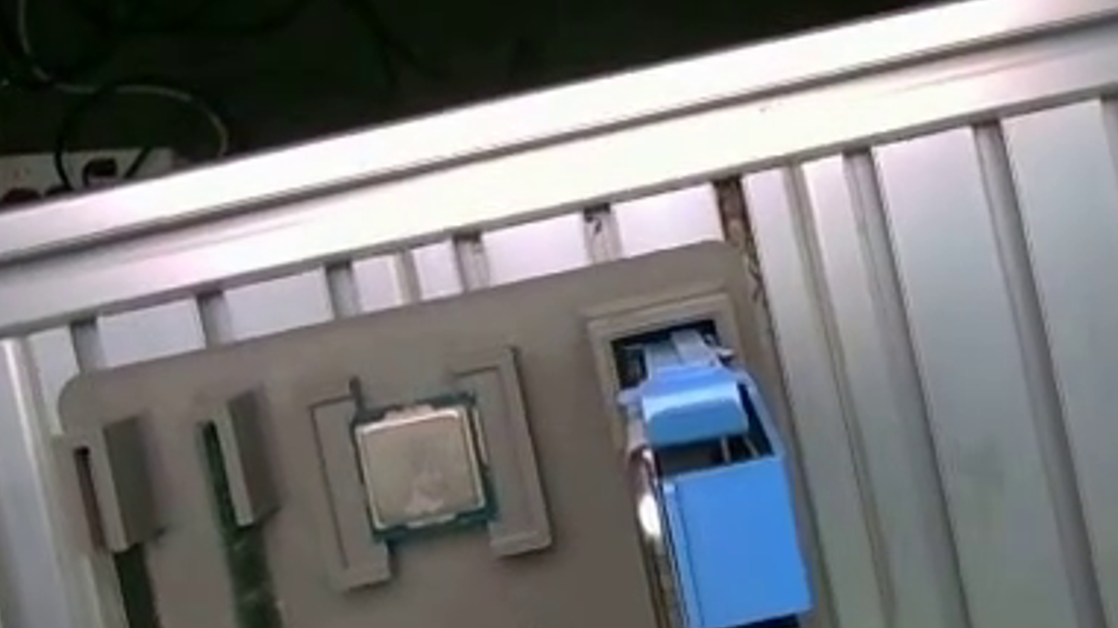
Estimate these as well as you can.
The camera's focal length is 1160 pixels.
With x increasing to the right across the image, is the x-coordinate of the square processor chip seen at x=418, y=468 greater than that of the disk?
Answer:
no
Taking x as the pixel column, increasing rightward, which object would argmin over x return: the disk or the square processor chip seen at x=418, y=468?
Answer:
the square processor chip
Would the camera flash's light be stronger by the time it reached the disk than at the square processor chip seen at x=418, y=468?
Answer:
yes
